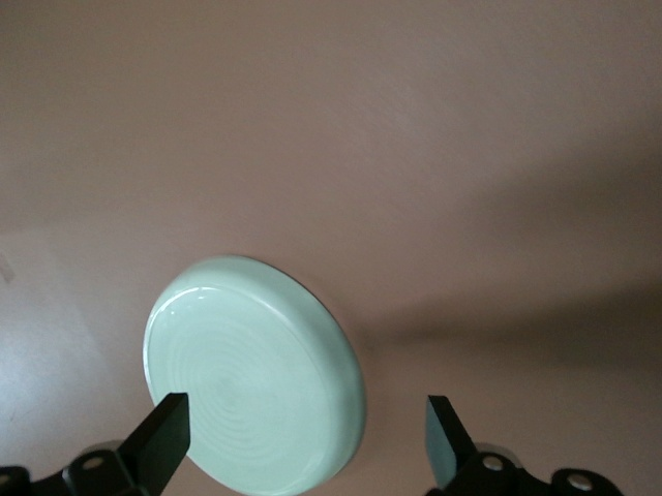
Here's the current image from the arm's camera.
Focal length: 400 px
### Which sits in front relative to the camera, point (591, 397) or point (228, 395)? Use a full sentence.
Of point (591, 397) and point (228, 395), the camera is closer to point (591, 397).

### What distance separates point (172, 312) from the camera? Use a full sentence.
The distance from the camera to point (172, 312) is 28 cm.

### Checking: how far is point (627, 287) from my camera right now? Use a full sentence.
In this image, the depth of point (627, 287) is roughly 18 cm.

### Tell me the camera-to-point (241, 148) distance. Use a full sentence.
The distance from the camera to point (241, 148) is 25 cm.

